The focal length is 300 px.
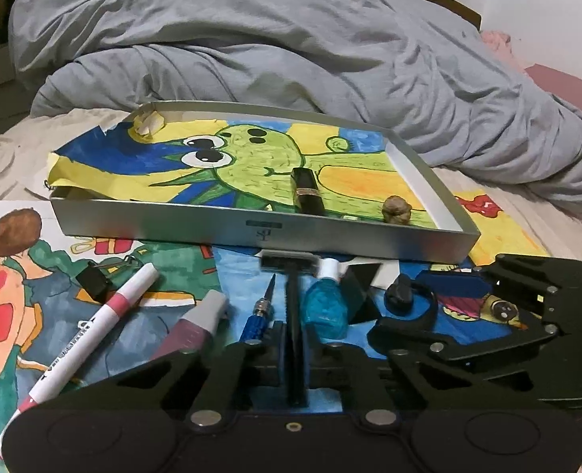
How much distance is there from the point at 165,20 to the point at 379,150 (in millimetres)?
399

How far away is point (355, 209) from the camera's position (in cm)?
27.2

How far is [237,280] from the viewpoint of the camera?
7.38 inches

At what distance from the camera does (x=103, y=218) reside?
0.595ft

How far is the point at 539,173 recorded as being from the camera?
1.271 ft

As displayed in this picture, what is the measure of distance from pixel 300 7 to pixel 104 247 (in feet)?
1.429

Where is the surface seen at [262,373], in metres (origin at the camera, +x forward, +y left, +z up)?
(0.092, 0.010, -0.045)

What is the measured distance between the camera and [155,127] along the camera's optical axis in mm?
348

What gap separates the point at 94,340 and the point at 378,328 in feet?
0.517

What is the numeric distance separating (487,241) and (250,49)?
40.6 centimetres

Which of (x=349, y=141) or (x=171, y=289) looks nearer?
(x=171, y=289)

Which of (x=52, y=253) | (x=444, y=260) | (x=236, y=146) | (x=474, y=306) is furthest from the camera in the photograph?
(x=236, y=146)

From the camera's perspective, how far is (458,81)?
430mm

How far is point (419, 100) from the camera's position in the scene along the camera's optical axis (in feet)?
1.263

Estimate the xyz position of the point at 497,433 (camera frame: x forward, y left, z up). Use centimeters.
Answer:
(4.2, -4.5, -4.1)

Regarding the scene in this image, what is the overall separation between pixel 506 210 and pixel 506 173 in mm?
90

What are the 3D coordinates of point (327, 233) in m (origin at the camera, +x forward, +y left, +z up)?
(0.202, -0.025, 0.002)

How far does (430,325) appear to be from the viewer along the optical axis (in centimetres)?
17.5

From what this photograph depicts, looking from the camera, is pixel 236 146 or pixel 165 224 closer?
pixel 165 224

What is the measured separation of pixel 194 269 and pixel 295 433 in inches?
5.95

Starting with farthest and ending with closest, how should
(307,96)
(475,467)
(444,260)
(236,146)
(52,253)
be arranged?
(307,96) → (236,146) → (444,260) → (52,253) → (475,467)

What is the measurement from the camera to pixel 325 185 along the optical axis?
0.296 metres

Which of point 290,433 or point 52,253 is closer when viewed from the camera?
point 290,433
